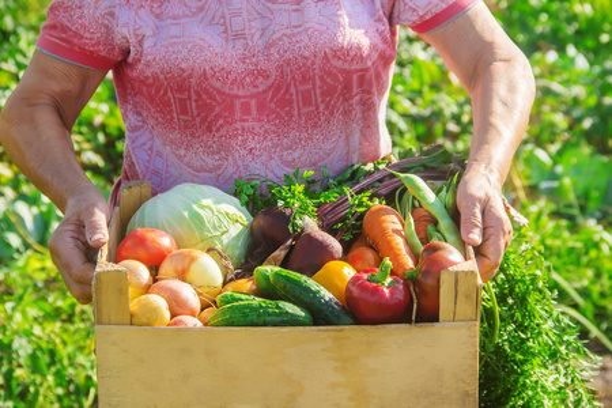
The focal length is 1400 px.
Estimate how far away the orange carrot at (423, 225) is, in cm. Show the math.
Edges: (412, 210), (428, 241)
Actual size ≈ 3.9 cm
Apparent size = √((428 − 412)² + (241 − 210)²) = 35 px
Depth = focal length × actual size ÷ apparent size = 1400 × 3.9 ÷ 35 = 156.0 cm
